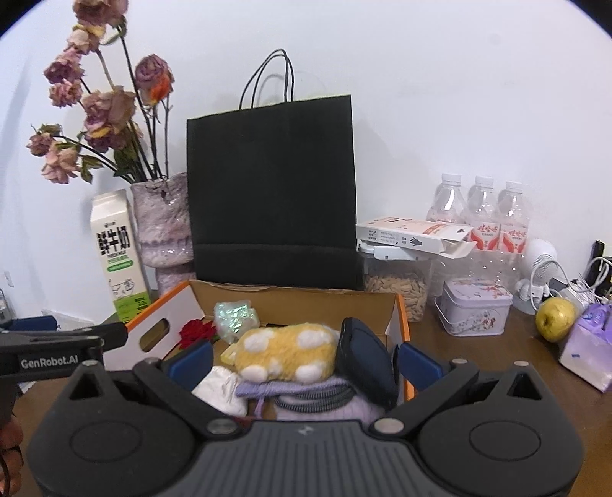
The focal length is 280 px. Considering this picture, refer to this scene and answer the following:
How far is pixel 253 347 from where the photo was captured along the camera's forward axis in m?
0.257

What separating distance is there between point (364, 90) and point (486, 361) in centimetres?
45.1

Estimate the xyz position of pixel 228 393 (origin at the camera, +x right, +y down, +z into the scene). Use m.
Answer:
(-0.085, 0.128, 0.282)

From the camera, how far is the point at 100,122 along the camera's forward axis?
26.9 centimetres

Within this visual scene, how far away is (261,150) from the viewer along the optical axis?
35.6cm

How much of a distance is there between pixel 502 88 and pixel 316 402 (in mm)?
561

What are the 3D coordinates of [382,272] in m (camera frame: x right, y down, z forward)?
(0.109, -0.004, 0.402)

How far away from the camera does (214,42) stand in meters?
0.382

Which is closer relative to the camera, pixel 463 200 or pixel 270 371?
pixel 270 371

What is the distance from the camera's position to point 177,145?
47.9 centimetres

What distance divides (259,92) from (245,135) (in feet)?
0.465

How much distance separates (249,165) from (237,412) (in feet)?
1.017

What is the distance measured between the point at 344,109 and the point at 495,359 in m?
0.381

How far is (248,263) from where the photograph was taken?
0.417 meters

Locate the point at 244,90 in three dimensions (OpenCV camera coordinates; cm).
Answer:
(-10.7, -32.1, 40.8)

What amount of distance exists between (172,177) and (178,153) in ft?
0.446

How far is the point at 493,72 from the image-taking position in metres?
0.319

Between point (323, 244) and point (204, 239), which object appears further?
point (204, 239)

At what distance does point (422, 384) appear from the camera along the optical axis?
105mm

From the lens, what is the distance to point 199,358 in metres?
0.114

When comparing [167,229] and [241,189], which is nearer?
[241,189]
